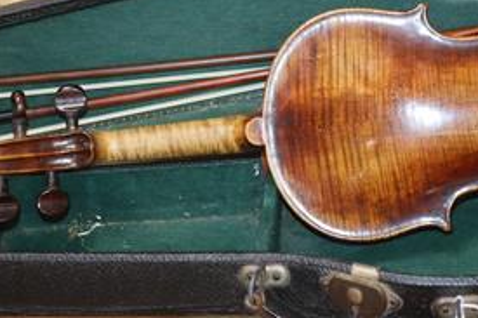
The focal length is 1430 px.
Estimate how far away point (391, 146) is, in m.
0.965
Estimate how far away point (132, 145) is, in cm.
101.0
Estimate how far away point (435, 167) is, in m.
0.971
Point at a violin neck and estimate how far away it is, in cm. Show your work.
Pixel: (174, 141)
Edge pixels: (94, 150), (245, 134)
Apparent size = √((245 - 94)² + (150 - 134)²) = 152 px
Physical size ≈ 10.8 cm
Distance = focal length × physical size / apparent size = 1430 × 10.8 / 152 = 101.6 cm
